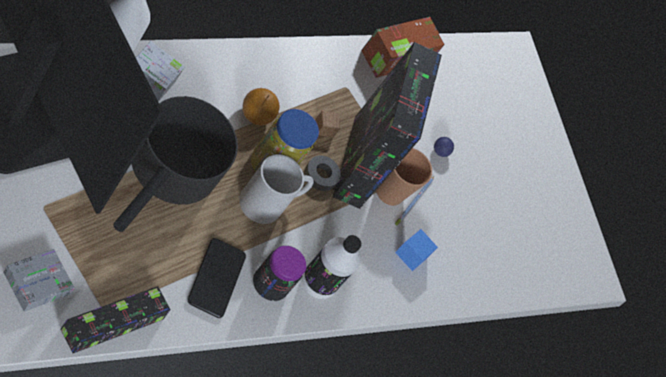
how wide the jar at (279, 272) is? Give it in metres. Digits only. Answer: 0.07
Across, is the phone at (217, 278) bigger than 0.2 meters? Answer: No
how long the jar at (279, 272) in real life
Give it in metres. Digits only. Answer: 0.11
